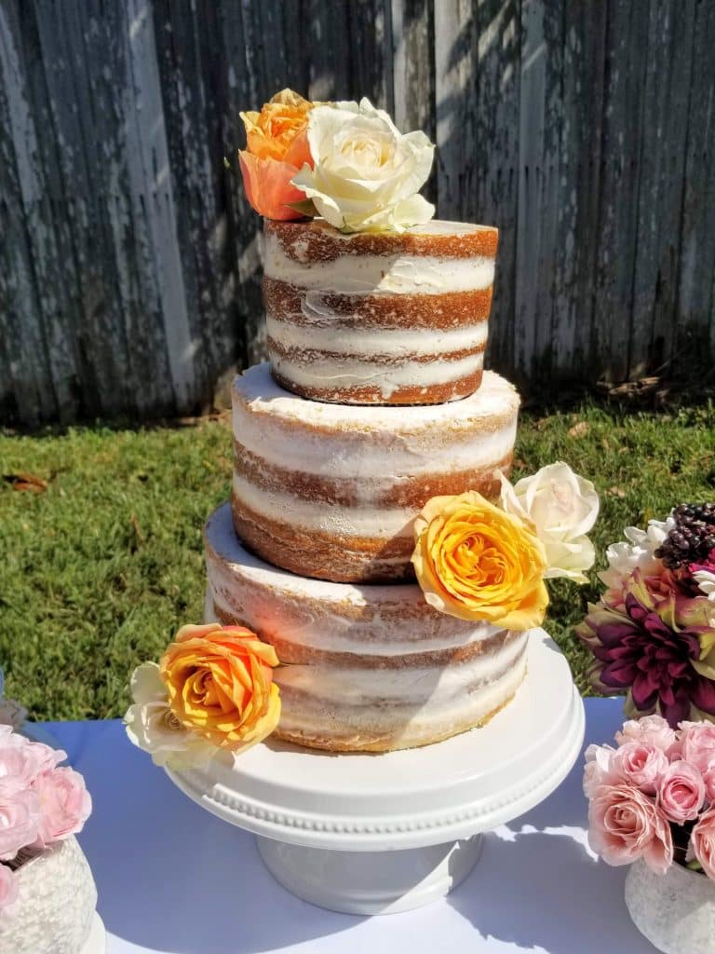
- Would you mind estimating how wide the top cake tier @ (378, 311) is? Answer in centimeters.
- Close to 15cm.
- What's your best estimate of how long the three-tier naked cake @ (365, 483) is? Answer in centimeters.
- It measures roughly 36cm.
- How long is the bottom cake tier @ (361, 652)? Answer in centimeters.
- around 22cm
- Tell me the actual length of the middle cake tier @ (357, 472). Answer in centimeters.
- Roughly 20cm.
